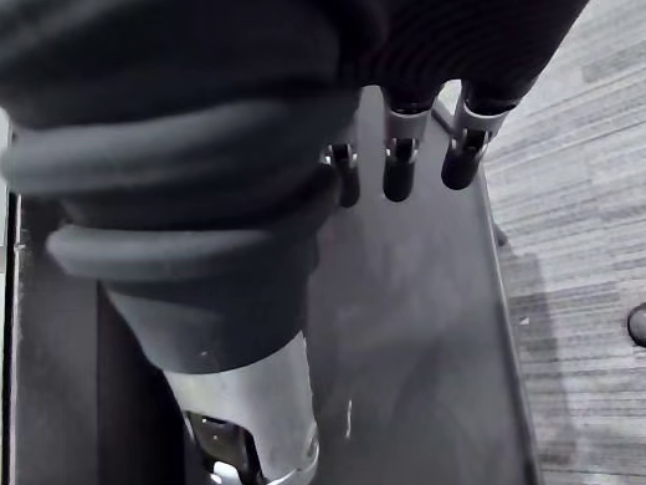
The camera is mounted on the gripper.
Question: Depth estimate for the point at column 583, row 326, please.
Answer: Around 0.543 meters.

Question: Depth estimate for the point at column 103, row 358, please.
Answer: Around 0.074 meters.

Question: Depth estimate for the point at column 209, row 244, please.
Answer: Around 0.053 meters.

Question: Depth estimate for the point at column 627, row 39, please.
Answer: Around 0.586 meters.

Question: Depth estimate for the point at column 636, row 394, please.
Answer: Around 0.486 meters.

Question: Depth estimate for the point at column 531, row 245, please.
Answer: Around 0.614 meters.

